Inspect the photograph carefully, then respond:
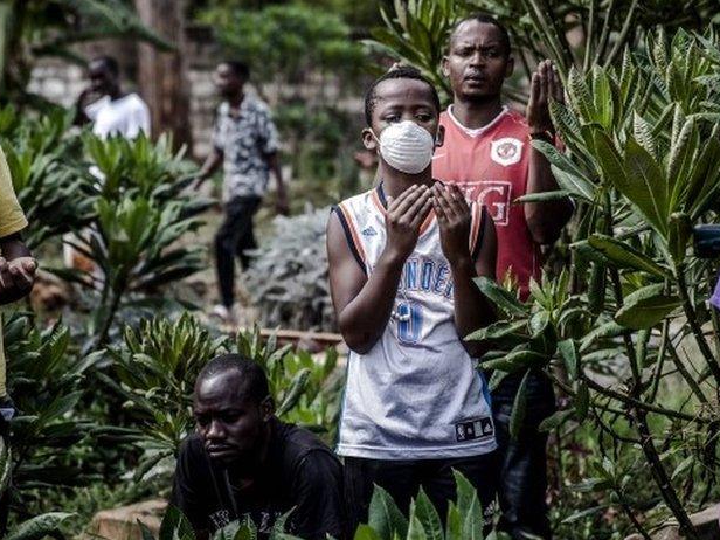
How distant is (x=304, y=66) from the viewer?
1723 centimetres

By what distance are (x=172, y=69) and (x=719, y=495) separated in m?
11.9

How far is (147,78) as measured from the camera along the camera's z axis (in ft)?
52.5

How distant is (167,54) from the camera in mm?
15678

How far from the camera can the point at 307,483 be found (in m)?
3.96

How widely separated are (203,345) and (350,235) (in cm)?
122

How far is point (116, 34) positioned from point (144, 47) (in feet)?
11.5

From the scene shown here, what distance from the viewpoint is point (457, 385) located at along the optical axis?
397cm

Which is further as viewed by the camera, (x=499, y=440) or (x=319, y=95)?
(x=319, y=95)

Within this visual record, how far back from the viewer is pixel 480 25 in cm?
456

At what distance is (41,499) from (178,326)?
4.69 feet

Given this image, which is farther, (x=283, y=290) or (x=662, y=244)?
(x=283, y=290)

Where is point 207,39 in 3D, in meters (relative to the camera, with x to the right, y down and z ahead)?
(-1.77, -2.68, 17.68)

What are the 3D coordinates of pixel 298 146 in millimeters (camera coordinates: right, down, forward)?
(-691, -1389, 17103)

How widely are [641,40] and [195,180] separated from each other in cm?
292

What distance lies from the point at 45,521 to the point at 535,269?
1629mm

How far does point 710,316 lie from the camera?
3.94 m

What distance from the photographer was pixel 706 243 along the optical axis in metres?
2.85

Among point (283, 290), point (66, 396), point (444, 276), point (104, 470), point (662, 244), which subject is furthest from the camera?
point (283, 290)

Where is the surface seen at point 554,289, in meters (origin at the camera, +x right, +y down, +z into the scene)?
(0.48, 0.05, 3.77)

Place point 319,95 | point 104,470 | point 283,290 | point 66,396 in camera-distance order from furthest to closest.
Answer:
point 319,95, point 283,290, point 104,470, point 66,396

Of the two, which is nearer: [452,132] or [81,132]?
[452,132]

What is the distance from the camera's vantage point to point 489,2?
5497mm
